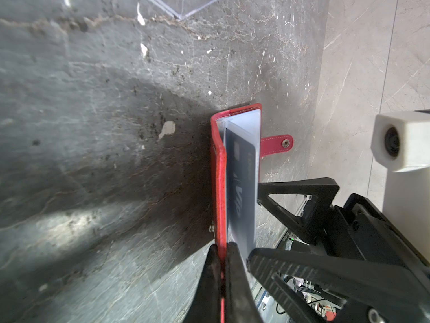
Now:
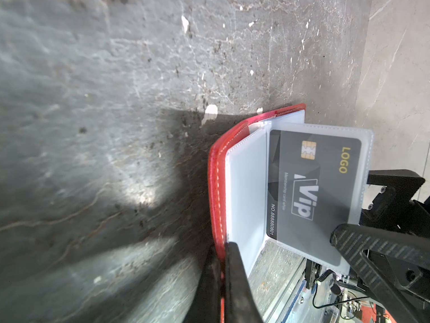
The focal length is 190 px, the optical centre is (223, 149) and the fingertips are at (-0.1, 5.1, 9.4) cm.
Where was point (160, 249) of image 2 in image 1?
[112, 256]
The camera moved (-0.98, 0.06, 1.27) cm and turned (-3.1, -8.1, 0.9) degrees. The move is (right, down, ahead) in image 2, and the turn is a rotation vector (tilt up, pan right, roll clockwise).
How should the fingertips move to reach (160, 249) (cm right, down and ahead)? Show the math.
Same point in image 1: (112, 256)
Lens distortion: small
With the camera's turn undone = (112, 256) rotated by (3.1, 8.1, -0.9) degrees = (149, 238)
Disparity in x = 149 - 160 = -11 px
Pixels from centre = 149 - 223 = -74 px
Depth = (focal length × move right - pixels from centre × move ahead) / disparity = (190 × (-0.98) - (-74) × 1.27) / (-11) = (-186.2 - (-93.98)) / (-11) = -92.22 / (-11) = 8.4 cm
Right of the camera ≈ -2.8 cm
Down from the camera ≈ 4.1 cm
From the fingertips = (right, down, depth) - fingertips = (-2.8, 4.1, 8.4) - (-0.1, 5.1, 9.4) = (-2.7, -1.0, -1.0) cm
Between the fingers? maybe
